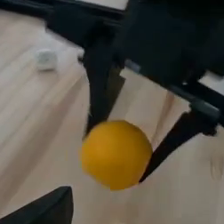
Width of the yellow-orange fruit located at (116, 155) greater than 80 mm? No.
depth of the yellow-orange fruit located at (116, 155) 0.200 m.
